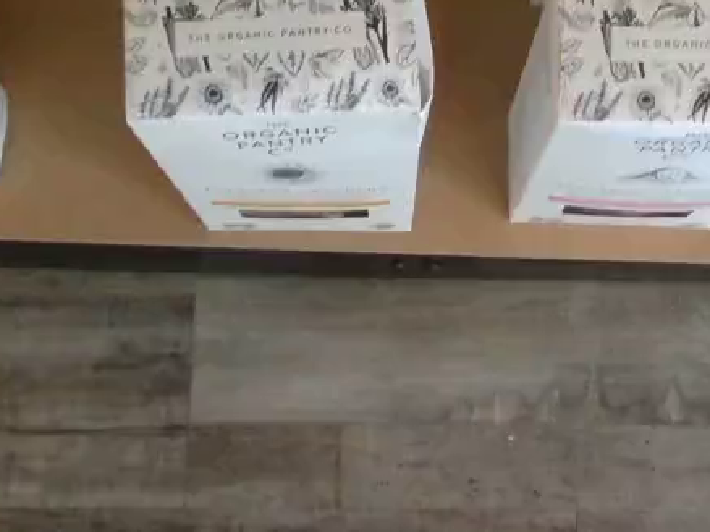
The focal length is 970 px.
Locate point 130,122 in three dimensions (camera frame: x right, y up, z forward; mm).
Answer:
(-90, 58, 405)

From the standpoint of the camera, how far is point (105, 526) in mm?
615

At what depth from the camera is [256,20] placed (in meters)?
0.403

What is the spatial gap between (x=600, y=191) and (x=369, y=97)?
15.4 centimetres

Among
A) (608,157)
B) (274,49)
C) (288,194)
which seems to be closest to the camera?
(274,49)

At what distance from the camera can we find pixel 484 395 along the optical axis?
0.623m

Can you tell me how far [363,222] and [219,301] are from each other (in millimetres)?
138

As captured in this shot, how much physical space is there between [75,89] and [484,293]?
0.923 ft

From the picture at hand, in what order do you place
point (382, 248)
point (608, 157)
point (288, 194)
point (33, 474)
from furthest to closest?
point (33, 474), point (382, 248), point (288, 194), point (608, 157)

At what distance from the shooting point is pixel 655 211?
524 mm

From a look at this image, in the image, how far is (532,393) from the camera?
0.621 m

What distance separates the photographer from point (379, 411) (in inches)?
24.54

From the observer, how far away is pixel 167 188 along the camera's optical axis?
1.922 feet

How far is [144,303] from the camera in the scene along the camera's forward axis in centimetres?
64.6

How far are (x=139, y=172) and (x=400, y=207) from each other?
0.537ft

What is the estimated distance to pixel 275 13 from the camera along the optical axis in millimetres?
403

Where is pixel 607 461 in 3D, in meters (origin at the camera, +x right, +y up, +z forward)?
(0.161, -0.125, 0.609)

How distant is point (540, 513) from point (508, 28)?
30.2 cm

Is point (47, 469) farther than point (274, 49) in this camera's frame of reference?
Yes

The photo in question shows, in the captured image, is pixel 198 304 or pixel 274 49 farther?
pixel 198 304

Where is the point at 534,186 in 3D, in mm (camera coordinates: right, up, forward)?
(91, 40, 494)

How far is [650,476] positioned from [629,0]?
32.5cm

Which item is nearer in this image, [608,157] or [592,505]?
[608,157]
